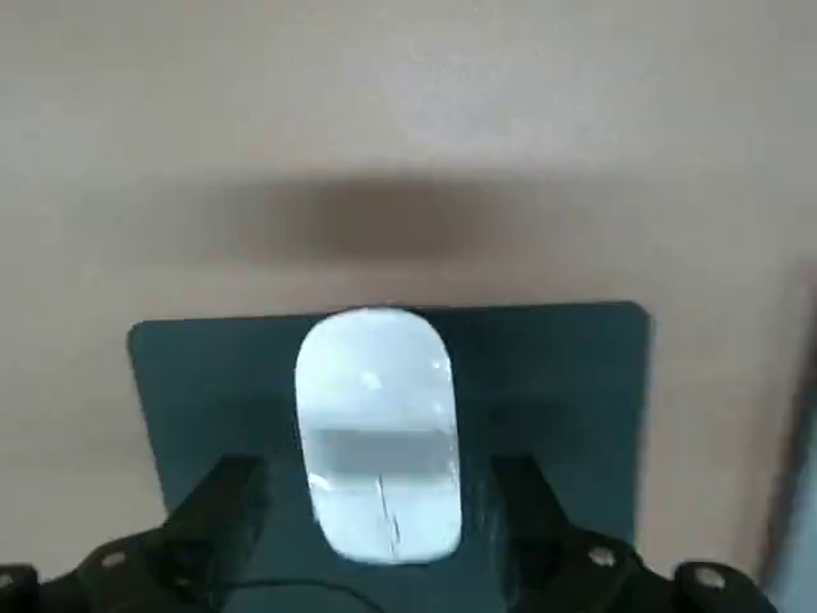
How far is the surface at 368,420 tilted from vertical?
90 degrees.

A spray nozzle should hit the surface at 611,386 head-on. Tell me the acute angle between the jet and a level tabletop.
89 degrees.

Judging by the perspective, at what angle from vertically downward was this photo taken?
16 degrees.

